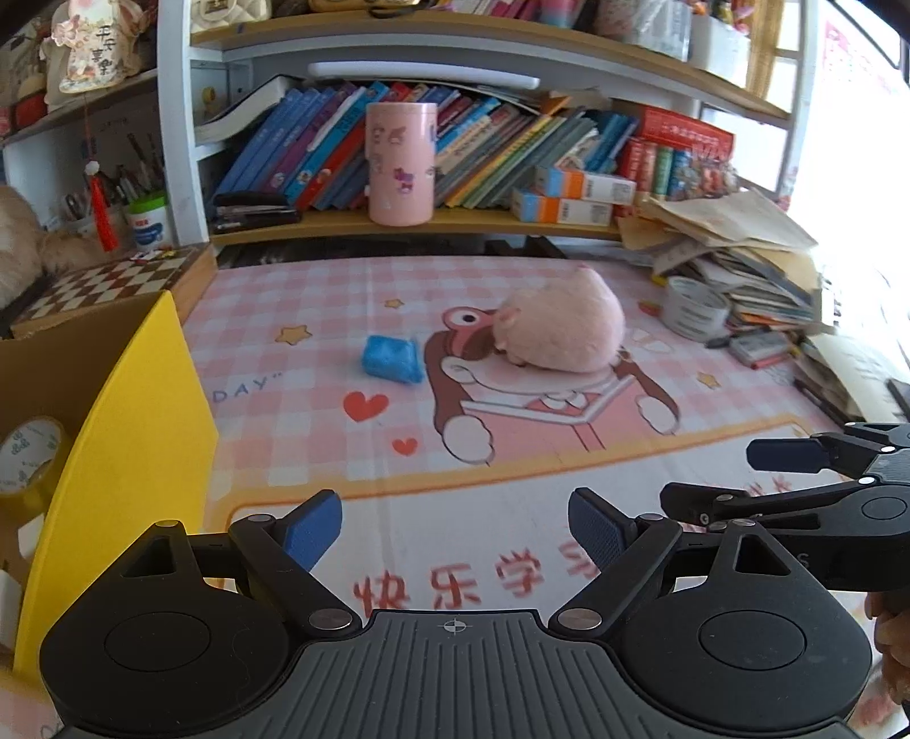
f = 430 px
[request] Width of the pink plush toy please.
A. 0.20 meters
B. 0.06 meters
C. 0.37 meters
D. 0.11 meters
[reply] D
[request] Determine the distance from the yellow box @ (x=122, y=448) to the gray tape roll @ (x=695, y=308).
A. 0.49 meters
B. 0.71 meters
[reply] A
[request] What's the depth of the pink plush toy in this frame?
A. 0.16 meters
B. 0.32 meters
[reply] B
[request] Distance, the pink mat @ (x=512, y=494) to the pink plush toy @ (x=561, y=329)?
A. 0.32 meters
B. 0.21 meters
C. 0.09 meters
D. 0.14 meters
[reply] D
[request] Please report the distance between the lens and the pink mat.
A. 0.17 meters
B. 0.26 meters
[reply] B
